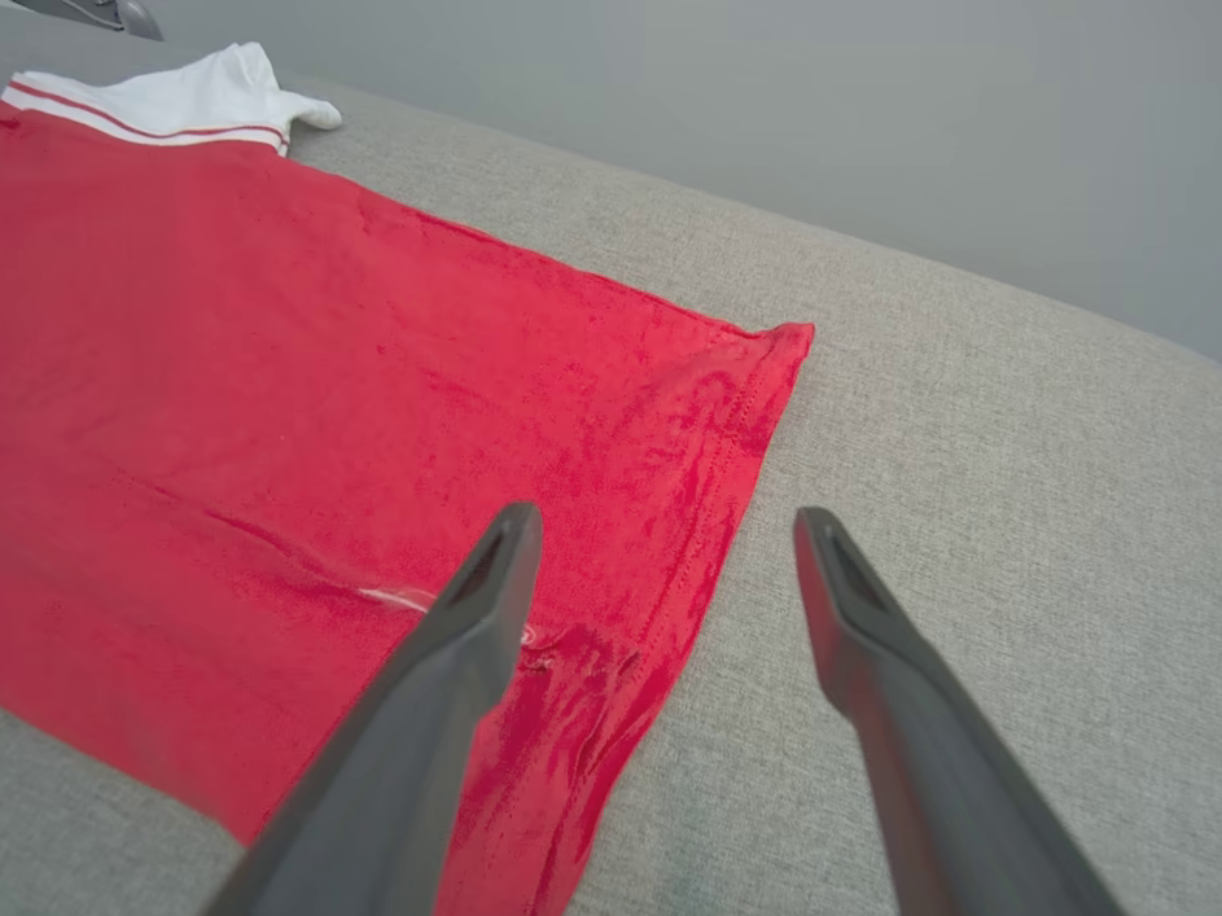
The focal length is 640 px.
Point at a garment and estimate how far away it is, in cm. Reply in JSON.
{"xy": [257, 377], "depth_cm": 24.0}
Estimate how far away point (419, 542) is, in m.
0.210
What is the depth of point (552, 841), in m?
0.168
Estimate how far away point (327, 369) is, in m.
0.245
